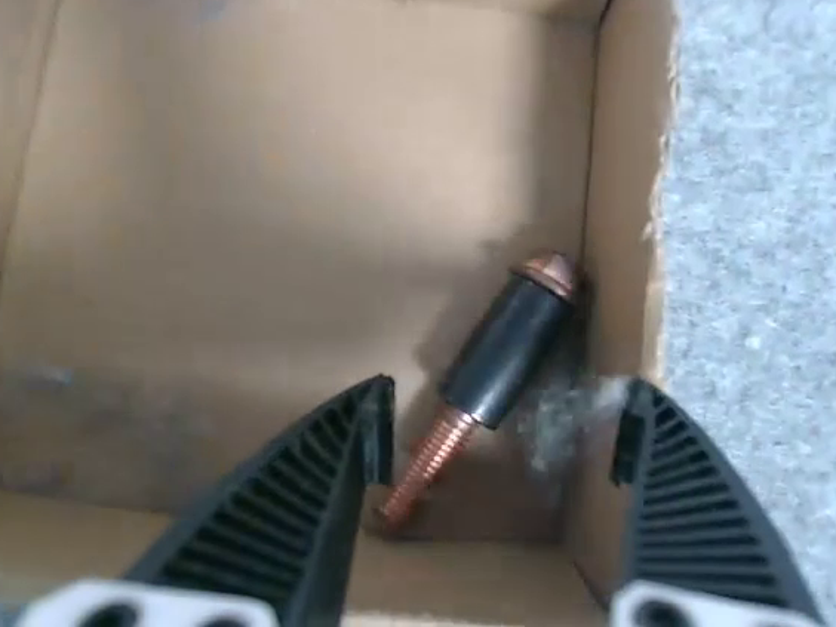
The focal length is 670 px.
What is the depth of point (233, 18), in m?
0.19
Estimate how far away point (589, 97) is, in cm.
18.4
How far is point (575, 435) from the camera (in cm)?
16.2
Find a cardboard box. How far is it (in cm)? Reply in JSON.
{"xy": [267, 146], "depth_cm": 18.2}
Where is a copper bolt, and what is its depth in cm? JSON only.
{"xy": [454, 426], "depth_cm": 16.5}
